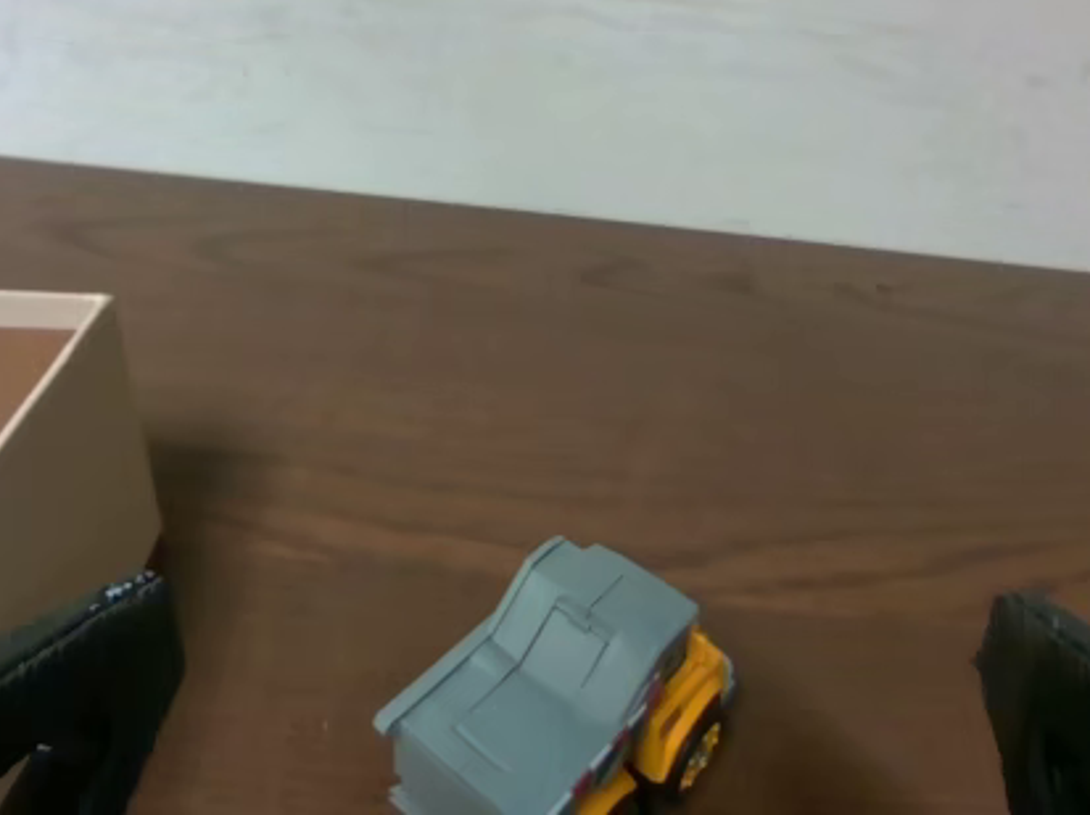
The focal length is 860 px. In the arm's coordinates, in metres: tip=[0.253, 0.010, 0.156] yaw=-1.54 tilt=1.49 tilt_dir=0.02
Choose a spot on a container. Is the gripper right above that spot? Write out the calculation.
Container: at (1, 499)
Where the gripper would land: below the picture
Error right in the picture ≈ -0.141 m
Error up in the picture ≈ 0.099 m
Picture right, in the arm's axes = (cos(yaw), sin(yaw)) = (cos(-1.54), sin(-1.54)) = (0.031, -1.000)
Picture up, in the arm's axes = (-sin(yaw), cos(yaw)) = (1.000, 0.031)
Move = error right · picture right + error up · picture up = -0.141 · (0.031, -1.000) + 0.099 · (1.000, 0.031) = (0.095, 0.144) m
New position = tip + move = (0.253, 0.010) + (0.095, 0.144) = (0.348, 0.154) m
Length of the move = √(0.095² + 0.144²) = 0.173 m
Lined up (within 0.02 m)? 0.173 ≥ 0.02, so no
